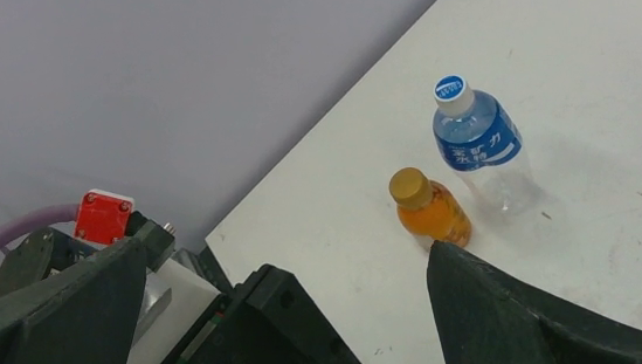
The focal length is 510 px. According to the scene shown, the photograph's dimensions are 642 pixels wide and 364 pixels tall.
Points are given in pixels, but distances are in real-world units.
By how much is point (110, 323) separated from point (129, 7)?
0.59 metres

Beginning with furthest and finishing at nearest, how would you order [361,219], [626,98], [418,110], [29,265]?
[418,110], [361,219], [626,98], [29,265]

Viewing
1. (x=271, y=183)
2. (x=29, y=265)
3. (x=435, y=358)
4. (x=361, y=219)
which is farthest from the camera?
(x=271, y=183)

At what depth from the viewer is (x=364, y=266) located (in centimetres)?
65.2

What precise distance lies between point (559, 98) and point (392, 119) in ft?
0.74

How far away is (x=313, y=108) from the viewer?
85.1cm

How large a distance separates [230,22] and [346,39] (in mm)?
202

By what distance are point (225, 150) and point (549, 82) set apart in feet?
1.54

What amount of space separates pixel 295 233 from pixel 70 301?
64.9 cm

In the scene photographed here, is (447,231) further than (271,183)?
No

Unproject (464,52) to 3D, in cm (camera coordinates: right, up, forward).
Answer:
(21.0, 19.0, 75.5)

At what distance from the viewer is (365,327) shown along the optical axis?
0.60 m

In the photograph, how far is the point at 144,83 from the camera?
0.68 m

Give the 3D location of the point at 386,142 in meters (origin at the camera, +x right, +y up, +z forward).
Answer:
(0.094, 0.057, 0.742)

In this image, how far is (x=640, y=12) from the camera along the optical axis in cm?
63.6

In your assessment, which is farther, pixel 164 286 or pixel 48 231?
pixel 48 231

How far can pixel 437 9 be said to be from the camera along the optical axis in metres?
0.84

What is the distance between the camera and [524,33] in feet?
2.35

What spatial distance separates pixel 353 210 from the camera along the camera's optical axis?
0.71 meters

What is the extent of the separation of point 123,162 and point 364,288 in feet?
1.26

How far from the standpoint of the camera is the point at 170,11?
2.138 ft

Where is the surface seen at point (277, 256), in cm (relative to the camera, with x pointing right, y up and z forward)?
(-6.3, -10.9, 73.6)

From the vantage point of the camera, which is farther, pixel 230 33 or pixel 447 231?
pixel 230 33
